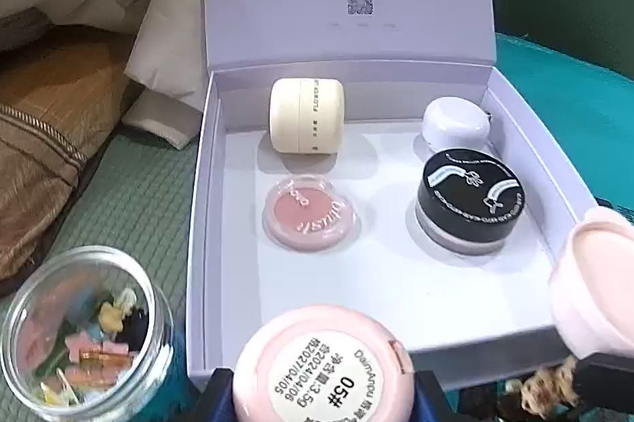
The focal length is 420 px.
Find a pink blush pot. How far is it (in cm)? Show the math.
Position in the image: (309, 211)
Opposite edges: (262, 214), (354, 214)
Apparent span = 354 - 262 = 92 px
Real span ~ 5.4 cm
Depth = focal length * real span / apparent span = 420 * 5.4 / 92 = 24.7 cm
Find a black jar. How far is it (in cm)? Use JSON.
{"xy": [470, 202], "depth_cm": 22.3}
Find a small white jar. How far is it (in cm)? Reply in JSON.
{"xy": [457, 124], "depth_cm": 26.2}
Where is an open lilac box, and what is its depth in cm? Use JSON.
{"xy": [230, 267], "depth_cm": 23.2}
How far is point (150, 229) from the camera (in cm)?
25.5
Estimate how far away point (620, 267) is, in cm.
11.4
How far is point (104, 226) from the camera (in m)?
0.255
